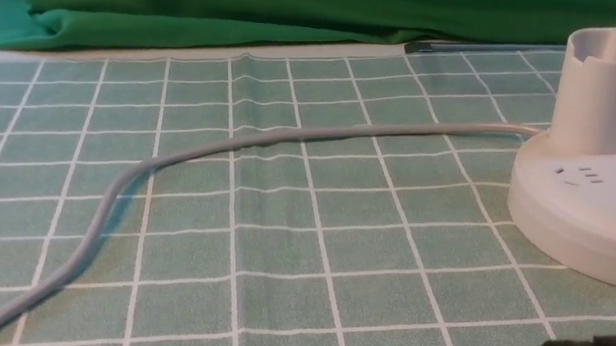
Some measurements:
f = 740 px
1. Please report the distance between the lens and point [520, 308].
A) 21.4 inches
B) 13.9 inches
B) 13.9 inches
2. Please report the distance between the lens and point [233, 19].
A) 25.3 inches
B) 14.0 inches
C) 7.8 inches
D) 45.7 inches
A) 25.3 inches
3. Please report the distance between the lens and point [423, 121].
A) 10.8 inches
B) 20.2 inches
B) 20.2 inches
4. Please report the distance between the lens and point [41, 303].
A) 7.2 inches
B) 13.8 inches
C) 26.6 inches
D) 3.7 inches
B) 13.8 inches
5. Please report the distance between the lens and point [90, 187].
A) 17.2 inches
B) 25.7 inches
A) 17.2 inches
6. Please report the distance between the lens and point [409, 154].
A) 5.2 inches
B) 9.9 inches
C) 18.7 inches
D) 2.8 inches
C) 18.7 inches
